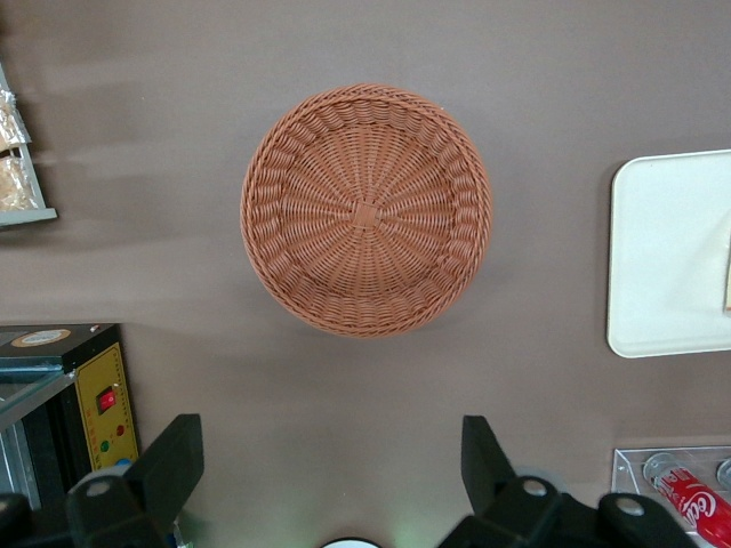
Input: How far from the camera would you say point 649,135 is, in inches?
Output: 21.4 inches
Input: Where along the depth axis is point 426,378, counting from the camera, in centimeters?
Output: 62.3 centimeters
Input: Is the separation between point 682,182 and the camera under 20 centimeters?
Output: No
